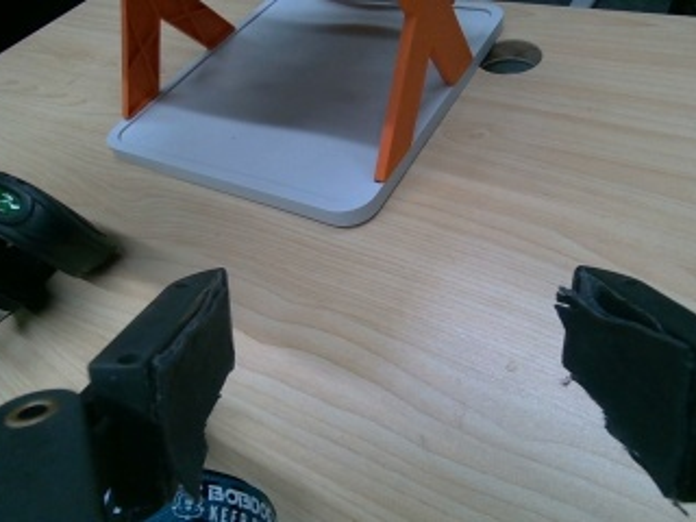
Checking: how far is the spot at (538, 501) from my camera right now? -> 181 mm
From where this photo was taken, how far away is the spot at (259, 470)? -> 208 mm
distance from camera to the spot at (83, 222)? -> 274 mm
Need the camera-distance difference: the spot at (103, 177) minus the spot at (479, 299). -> 125 mm
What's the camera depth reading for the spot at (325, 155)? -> 315 mm
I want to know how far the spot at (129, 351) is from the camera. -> 68 mm
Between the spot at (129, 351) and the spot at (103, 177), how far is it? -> 344 mm
